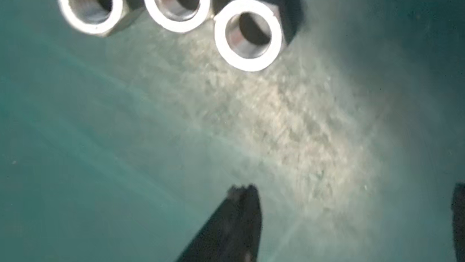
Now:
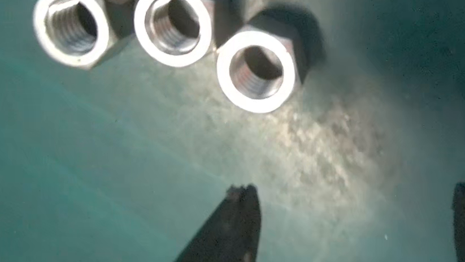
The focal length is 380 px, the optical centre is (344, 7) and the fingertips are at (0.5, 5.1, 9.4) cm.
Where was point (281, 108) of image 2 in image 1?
[270, 69]
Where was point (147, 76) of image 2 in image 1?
[154, 46]
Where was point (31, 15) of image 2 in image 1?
out of view
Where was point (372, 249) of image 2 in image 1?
[353, 199]
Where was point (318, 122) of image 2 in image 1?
[303, 83]
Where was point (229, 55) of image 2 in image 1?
[224, 21]
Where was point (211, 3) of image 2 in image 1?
out of view
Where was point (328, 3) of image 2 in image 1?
out of view
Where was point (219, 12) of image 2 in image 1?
out of view
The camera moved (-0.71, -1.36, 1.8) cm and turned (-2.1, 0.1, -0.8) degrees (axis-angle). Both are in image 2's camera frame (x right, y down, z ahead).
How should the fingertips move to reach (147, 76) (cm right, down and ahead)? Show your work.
In image 1: (154, 46)
Lens distortion: small
Corrected for the turn = (154, 46) rotated by (2.1, -0.1, 0.8) degrees = (153, 29)
Shift in y = 29 - 76 = -47 px
Pixels from centre = 29 - 7 = 22 px
Depth = (focal length * move down - pixels from centre * move ahead) / shift = (380 * (-1.36) - 22 * 1.8) / (-47) = (-516.8 - 39.6) / (-47) = -556.4 / (-47) = 11.8 cm
Right of the camera ~ -6.1 cm
Down from the camera ~ 2.0 cm
From the fingertips = (right, down, depth) - fingertips = (-6.1, 2.0, 11.8) - (0.5, 5.1, 9.4) = (-6.6, -3.1, 2.4) cm
Between the fingers? no
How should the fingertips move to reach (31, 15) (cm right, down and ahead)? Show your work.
In image 1: out of view, so can't triangulate
Estimated depth ~ 12.2 cm
Right of the camera = (x - centre x) * depth / focal length = (31 - 344) * 12.2 / 380 = -10.0 cm
Down from the camera = (y - centre y) * depth / focal length = (15 - 7) * 12.2 / 380 = 0.3 cm
From the fingertips = (right, down, depth) - fingertips = (-10.0, 0.3, 12.2) - (0.5, 5.1, 9.4) = (-10.5, -4.8, 2.8) cm
Between the fingers? no
